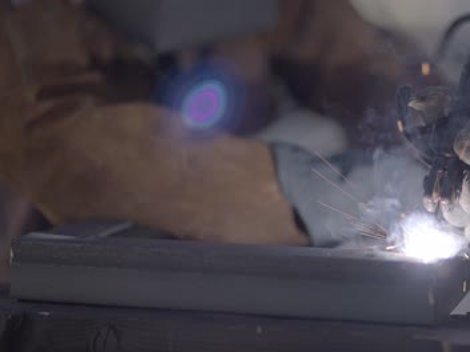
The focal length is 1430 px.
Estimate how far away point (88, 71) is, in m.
1.629
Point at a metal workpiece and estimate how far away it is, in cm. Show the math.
Location: (235, 276)
Edge pixels: (11, 264), (467, 288)
Size in pixels = √((467 - 11)² + (288 - 264)²) = 457 px
Physical size ≈ 37.6 cm
Depth = focal length · physical size / size in pixels = 1430 · 37.6 / 457 = 117.7 cm
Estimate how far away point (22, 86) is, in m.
1.571
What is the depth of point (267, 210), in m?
1.511
